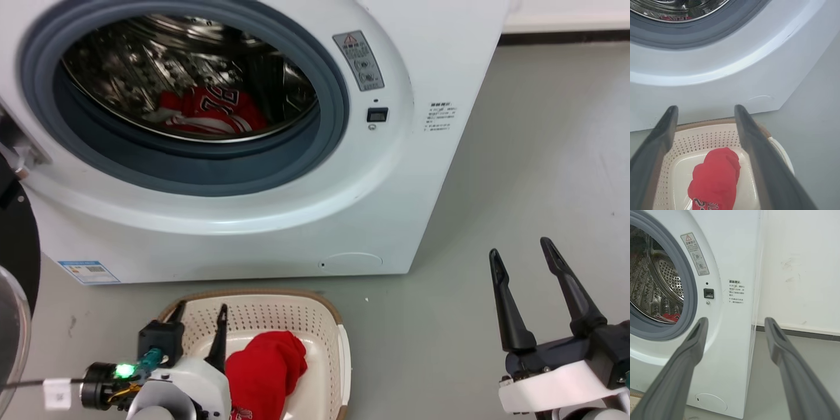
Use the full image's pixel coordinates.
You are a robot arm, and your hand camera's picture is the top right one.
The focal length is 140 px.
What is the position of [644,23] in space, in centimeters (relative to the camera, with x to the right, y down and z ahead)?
(-16.5, -15.2, 23.8)

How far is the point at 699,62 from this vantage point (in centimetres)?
29.7

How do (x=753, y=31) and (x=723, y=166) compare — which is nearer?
(x=753, y=31)

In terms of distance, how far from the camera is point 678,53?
10.48 inches

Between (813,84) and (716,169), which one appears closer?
(716,169)

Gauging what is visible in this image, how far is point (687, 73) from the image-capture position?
1.023ft

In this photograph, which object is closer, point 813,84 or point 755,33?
point 755,33

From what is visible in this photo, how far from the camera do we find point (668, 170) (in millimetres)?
398

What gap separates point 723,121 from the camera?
0.362 m

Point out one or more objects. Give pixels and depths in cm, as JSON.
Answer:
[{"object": "garment", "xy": [714, 178], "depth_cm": 34.3}]

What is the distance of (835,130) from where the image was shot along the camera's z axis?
583 mm

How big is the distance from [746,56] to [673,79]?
16.8 cm

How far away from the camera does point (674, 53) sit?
0.263 meters

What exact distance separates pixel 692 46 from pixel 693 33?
0.023 metres

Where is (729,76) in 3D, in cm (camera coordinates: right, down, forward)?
(-1.3, -6.4, 33.0)

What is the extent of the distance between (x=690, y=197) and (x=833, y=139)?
50.6 centimetres

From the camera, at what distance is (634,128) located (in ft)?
1.374

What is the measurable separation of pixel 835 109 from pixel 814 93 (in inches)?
3.84
